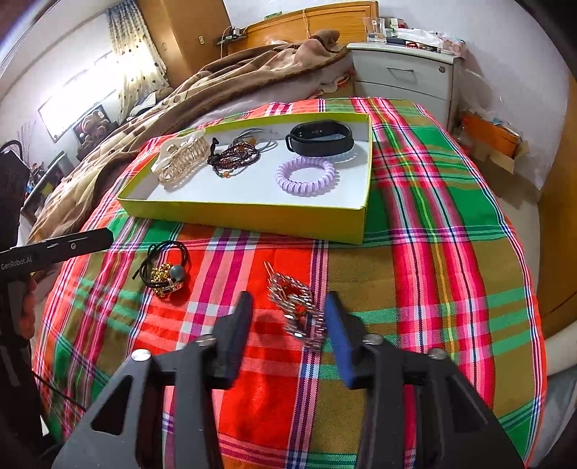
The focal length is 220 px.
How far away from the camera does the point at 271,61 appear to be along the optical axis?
0.818 meters

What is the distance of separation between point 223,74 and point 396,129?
1263mm

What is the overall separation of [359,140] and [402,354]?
0.722ft

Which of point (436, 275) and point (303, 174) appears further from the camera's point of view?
point (303, 174)

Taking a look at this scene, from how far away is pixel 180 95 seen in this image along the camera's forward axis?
0.860 m

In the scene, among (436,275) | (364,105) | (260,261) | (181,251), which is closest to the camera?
(436,275)

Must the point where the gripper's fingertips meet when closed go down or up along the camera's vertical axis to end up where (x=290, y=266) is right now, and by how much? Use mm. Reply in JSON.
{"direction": "up", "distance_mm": 21}

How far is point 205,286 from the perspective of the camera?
15.0 cm

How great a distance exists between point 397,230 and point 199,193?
191 millimetres

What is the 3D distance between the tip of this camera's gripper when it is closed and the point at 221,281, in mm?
52

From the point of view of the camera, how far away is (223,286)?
0.147 meters

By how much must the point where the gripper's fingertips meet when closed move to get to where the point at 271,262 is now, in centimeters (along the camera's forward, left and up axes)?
(2.1, 1.2, 2.3)

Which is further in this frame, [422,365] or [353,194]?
[353,194]

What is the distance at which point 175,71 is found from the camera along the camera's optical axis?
152.2 centimetres

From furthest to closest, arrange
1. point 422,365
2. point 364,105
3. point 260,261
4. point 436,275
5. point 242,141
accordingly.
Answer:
1. point 364,105
2. point 242,141
3. point 260,261
4. point 436,275
5. point 422,365

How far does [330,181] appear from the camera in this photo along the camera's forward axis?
0.584ft

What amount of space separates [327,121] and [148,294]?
0.240m

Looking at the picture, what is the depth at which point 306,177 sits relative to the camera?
0.194 metres

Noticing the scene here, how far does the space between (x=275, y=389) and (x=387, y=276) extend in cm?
9.3

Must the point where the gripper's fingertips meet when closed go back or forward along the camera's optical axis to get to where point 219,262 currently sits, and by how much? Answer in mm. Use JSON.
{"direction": "forward", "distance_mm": 31}

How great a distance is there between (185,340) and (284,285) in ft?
0.255

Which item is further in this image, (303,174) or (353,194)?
(303,174)

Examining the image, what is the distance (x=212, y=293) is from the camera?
14.5cm

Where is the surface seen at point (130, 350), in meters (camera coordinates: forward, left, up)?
(0.126, 0.123, -0.085)

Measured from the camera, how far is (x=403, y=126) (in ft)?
0.730

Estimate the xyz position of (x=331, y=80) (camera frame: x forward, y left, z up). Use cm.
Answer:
(68.2, -17.5, 62.5)

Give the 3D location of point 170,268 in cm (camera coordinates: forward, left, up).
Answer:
(16.5, 9.6, -2.2)
